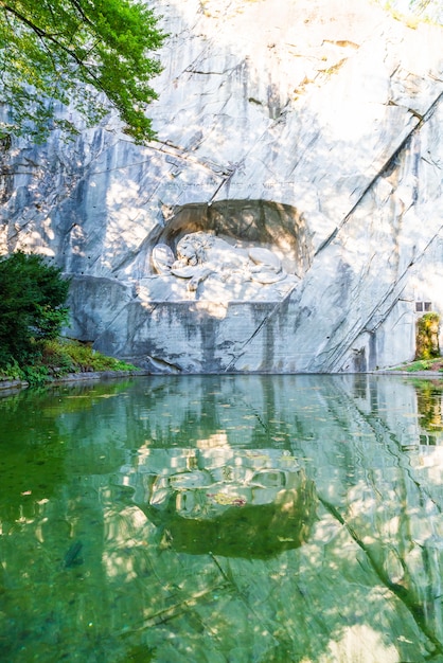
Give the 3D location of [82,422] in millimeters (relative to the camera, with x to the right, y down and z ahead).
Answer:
(-1337, 869, 4484)

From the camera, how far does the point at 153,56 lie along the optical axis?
657 inches

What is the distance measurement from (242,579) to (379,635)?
45cm

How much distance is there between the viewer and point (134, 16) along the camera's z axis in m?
6.77

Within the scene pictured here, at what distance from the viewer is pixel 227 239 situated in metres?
17.1

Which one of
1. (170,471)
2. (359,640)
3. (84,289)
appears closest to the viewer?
(359,640)

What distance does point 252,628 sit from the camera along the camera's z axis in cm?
129

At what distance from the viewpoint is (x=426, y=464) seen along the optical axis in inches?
112

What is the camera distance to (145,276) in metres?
15.6

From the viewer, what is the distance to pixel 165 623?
1296mm

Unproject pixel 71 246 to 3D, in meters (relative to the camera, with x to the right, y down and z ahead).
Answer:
(-4.98, -2.83, 15.53)

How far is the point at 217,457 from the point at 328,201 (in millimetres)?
13802

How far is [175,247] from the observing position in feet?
56.2

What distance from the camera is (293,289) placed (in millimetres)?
15008

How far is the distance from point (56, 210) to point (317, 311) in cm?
926

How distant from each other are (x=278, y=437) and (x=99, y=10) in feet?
21.0

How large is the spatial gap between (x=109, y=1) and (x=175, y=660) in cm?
766

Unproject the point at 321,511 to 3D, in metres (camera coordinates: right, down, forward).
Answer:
(0.45, 0.81, 2.11)

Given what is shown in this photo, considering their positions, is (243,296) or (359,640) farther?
(243,296)

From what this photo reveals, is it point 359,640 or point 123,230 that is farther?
point 123,230

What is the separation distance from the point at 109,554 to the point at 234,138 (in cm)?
1615

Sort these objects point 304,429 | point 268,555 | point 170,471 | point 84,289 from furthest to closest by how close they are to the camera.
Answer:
point 84,289
point 304,429
point 170,471
point 268,555

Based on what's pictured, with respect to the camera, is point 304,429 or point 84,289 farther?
point 84,289
